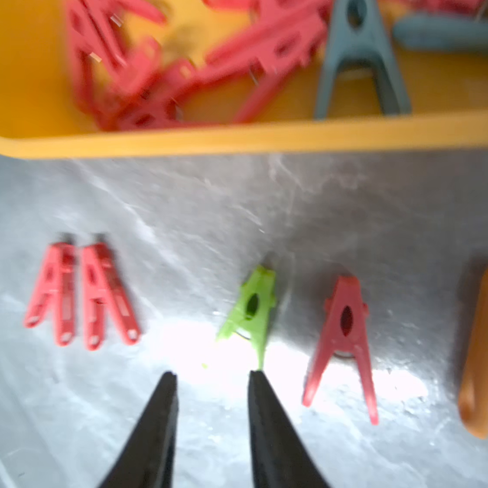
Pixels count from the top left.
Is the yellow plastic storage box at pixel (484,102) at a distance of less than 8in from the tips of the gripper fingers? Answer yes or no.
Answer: yes
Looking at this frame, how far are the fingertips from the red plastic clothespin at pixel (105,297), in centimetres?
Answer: 8.1cm
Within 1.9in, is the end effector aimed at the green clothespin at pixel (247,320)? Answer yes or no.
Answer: yes
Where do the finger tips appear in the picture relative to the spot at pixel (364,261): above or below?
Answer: below
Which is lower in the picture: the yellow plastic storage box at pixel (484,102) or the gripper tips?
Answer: the gripper tips
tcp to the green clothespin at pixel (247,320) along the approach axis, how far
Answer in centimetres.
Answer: 3.6cm
